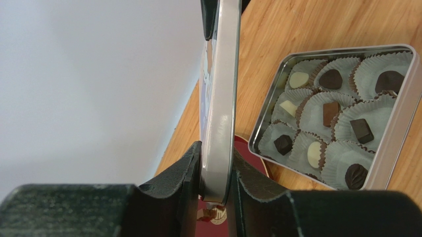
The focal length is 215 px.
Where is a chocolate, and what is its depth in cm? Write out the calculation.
Position in the image: (361, 130)
Edges: (357, 119), (367, 142)
Span in pixels = sqrt((367 - 357)^2 + (142 - 119)^2) = 25 px
Actual span: about 3.0 cm
Distance = focal length * actual span / span in pixels = 215 * 3.0 / 25 = 25.8 cm
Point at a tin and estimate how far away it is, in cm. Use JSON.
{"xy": [396, 144], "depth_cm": 23.2}
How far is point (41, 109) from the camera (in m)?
0.559
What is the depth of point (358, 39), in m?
0.336
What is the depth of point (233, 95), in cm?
10.8
